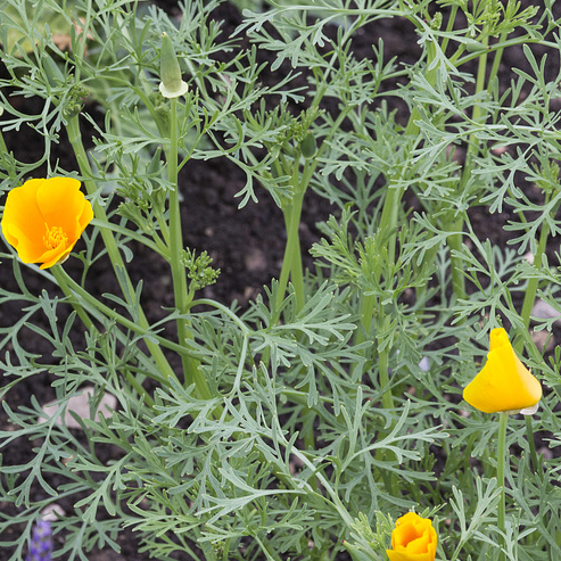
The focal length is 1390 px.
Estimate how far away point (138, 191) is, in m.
0.698
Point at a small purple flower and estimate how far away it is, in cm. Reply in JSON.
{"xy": [39, 557], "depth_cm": 77.6}
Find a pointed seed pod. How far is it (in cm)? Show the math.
Location: (170, 71)
Edge pixels: (164, 32), (174, 97)
Size in the image = sqrt((174 - 164)^2 + (97 - 32)^2) = 66 px
Actual size: about 3.0 cm
Distance from the camera = focal length * actual size / size in the image = 1390 * 3.0 / 66 = 63.2 cm
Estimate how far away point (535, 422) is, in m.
0.706
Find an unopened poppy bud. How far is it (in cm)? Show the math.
Location: (503, 381)
Edge pixels: (493, 329), (509, 412)
Size in the image = sqrt((509 - 493)^2 + (412 - 329)^2) = 85 px
Actual size: about 3.5 cm
Distance from the camera = focal length * actual size / size in the image = 1390 * 3.5 / 85 = 57.2 cm
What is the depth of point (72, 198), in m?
0.628
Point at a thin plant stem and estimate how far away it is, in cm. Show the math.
Location: (178, 255)
Edge pixels: (171, 100), (200, 396)
Size in the image = sqrt((200 - 171)^2 + (396 - 100)^2) = 297 px
Actual size: about 14.8 cm
Distance from the camera = focal length * actual size / size in the image = 1390 * 14.8 / 297 = 69.3 cm
